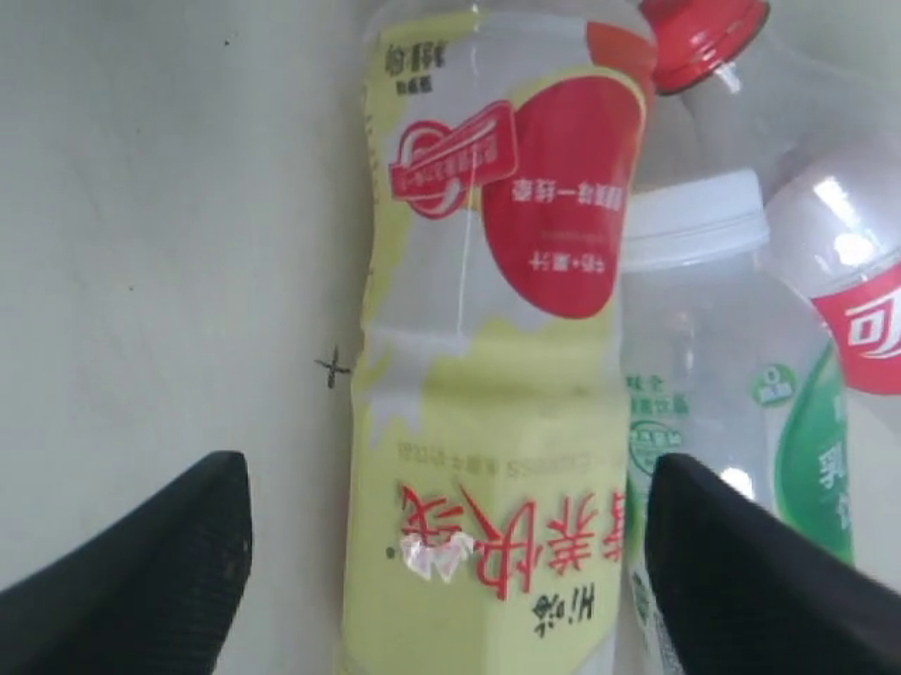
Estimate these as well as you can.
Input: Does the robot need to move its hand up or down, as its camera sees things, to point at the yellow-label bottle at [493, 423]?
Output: Up
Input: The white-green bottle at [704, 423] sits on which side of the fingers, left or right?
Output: Right
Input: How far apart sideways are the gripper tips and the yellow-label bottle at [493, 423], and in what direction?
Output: 0.006 m to the right
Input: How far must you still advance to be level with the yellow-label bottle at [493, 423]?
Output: 0.007 m
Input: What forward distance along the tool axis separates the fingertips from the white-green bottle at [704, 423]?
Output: 0.031 m
